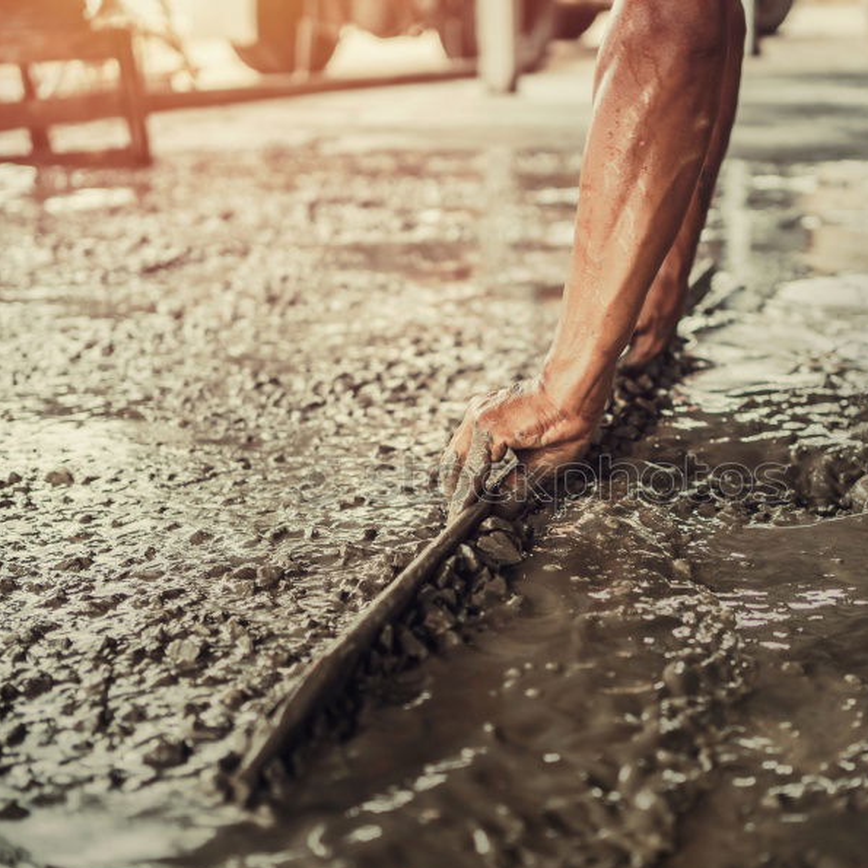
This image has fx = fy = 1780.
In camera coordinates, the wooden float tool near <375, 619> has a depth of 4.4 feet.
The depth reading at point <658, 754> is 4.1 feet.
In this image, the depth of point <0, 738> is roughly 4.2 feet.
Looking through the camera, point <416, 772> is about 4.1 feet away.
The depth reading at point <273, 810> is 3.9 feet.
